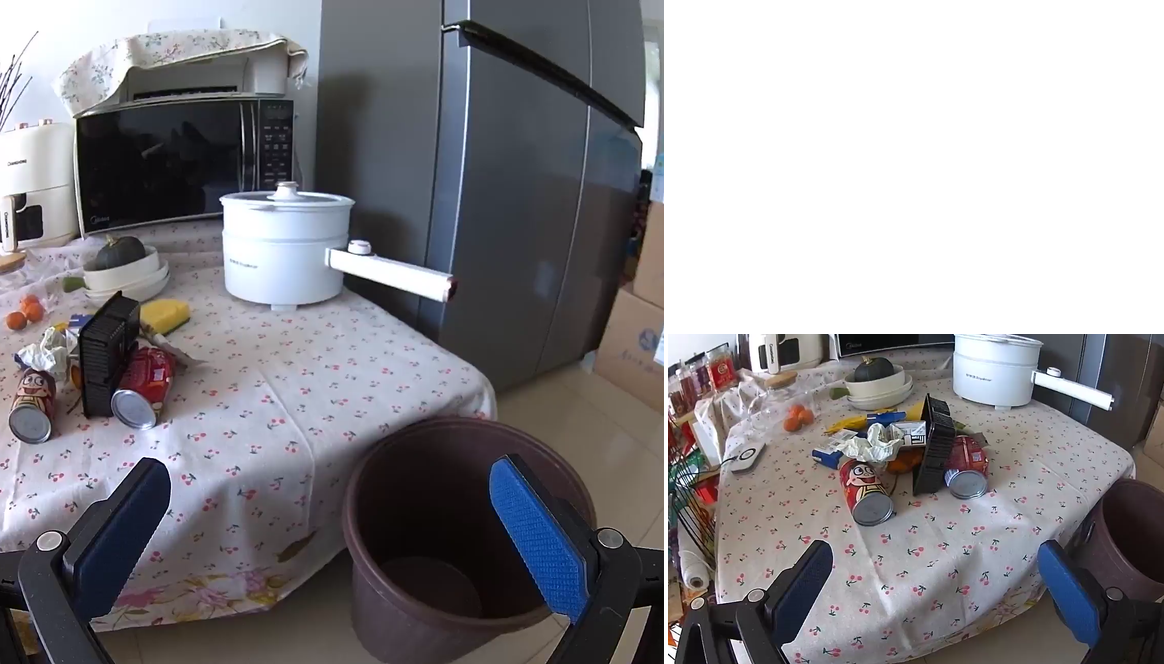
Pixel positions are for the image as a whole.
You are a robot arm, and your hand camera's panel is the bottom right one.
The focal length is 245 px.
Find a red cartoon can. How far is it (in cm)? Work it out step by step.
Pixel: (864, 492)
Edges: (845, 501), (882, 482)
Apparent span = sqrt((882 - 845)^2 + (501 - 482)^2) = 42 px
Actual span ≈ 5.1 cm
Depth = focal length * actual span / apparent span = 245 * 5.1 / 42 = 29.8 cm
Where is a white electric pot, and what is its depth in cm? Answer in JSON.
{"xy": [994, 370], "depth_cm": 51.9}
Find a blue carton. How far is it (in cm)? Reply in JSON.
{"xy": [826, 455], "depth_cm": 37.3}
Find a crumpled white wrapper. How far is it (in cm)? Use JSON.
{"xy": [874, 444], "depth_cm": 32.2}
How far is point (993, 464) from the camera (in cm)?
38.3
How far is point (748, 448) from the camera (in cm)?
41.5
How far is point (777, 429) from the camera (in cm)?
50.2
